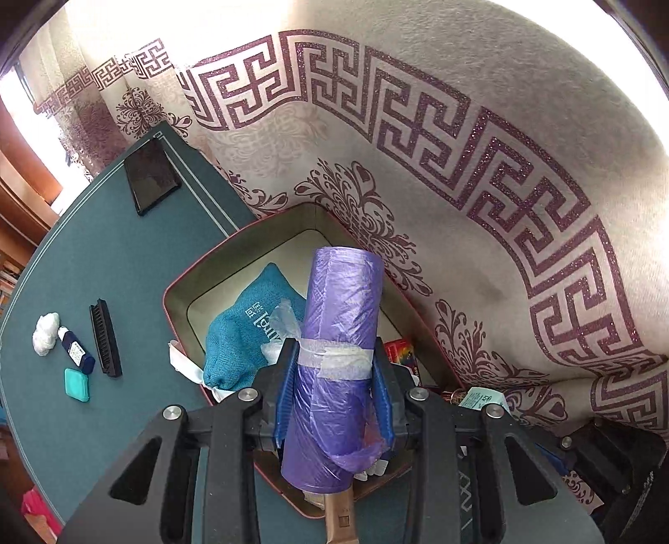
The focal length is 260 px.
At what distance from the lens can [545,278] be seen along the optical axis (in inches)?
3.08

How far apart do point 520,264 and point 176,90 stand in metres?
0.377

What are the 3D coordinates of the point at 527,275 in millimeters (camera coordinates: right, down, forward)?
(86, -2, 87)

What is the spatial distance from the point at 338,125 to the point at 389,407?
5.38 inches

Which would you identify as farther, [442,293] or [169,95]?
[169,95]

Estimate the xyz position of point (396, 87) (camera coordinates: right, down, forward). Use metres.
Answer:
(0.025, -0.075, 0.077)

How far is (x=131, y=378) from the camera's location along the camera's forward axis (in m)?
0.217

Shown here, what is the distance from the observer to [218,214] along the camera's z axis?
29.0cm

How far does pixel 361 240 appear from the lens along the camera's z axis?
218 millimetres

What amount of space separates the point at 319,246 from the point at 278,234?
49 millimetres

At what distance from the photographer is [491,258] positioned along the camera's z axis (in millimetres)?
104

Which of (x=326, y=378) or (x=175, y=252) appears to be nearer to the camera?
(x=326, y=378)

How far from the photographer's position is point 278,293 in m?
0.221

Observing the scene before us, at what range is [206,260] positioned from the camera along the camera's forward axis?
0.210 metres

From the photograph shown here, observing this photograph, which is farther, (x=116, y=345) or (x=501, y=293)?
(x=116, y=345)

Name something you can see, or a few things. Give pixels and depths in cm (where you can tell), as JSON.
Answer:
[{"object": "small blue bottle", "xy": [76, 350]}, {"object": "bench", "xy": [105, 260]}, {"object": "purple bag roll", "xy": [341, 356], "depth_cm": 9.3}, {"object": "red-rimmed box", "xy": [178, 289], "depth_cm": 20.6}, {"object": "black comb", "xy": [105, 339]}, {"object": "teal cloth pouch", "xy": [243, 331], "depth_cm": 18.8}]

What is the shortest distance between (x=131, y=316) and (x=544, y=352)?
38.0 cm

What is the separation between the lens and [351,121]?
114 mm
